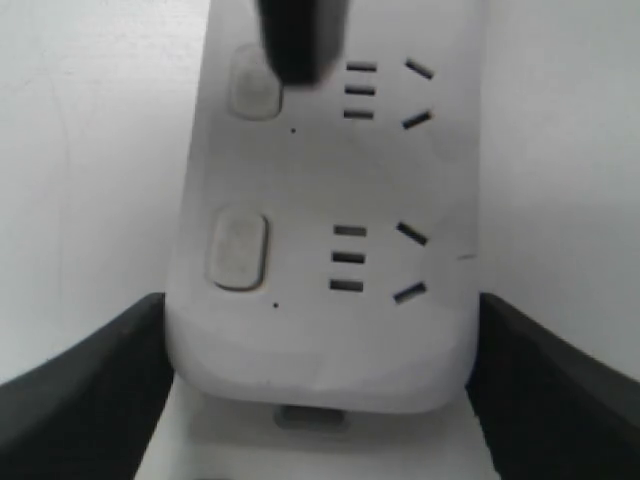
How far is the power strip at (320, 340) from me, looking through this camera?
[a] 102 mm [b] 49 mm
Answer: a
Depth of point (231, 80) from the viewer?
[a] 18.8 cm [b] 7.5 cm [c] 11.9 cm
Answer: c
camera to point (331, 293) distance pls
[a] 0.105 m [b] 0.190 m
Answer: a
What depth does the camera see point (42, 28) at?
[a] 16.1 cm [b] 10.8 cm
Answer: a
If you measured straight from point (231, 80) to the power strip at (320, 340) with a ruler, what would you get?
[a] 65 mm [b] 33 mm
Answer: a
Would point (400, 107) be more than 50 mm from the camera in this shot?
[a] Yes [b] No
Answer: a
